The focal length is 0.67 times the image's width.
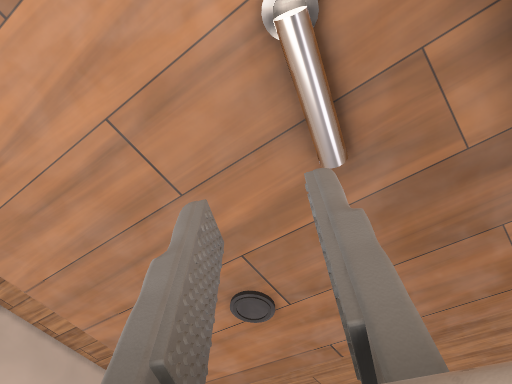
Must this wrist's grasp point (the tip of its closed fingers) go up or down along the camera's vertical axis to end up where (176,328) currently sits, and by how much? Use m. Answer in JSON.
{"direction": "down", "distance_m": 0.031}

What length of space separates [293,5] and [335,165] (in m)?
0.112

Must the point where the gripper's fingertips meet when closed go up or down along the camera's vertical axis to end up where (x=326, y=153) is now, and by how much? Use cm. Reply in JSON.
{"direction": "up", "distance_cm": 3.0}

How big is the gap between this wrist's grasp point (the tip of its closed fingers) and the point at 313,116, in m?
0.116

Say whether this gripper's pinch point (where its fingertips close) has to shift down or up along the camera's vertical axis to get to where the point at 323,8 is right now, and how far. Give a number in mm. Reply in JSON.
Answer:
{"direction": "up", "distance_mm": 118}

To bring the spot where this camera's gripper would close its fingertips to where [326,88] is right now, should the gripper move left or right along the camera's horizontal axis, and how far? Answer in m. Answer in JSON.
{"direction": "right", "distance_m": 0.045}

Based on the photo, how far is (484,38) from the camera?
224mm

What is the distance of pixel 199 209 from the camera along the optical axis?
126 millimetres

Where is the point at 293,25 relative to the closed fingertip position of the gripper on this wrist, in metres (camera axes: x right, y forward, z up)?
(0.020, 0.063, 0.101)

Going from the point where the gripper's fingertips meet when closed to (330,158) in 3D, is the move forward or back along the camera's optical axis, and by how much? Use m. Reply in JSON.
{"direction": "forward", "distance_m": 0.113}

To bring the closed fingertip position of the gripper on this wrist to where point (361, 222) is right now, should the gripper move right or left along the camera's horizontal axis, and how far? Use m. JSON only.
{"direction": "right", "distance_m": 0.025}

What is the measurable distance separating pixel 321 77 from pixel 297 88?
1.7 centimetres

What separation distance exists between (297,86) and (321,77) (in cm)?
1.7

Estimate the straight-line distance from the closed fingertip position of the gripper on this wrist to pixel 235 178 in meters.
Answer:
0.159

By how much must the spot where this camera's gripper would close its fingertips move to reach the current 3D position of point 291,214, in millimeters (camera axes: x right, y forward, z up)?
(30, 174, -19)

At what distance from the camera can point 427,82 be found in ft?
0.796

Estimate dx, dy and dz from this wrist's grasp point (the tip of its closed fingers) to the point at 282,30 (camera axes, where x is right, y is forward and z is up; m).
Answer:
(0.014, 0.067, 0.100)

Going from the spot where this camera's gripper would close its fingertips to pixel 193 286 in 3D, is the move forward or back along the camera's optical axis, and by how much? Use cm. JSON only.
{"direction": "back", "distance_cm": 4.8}

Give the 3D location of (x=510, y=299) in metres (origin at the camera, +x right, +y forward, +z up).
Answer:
(0.261, 0.358, -0.110)

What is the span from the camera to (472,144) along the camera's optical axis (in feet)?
0.872
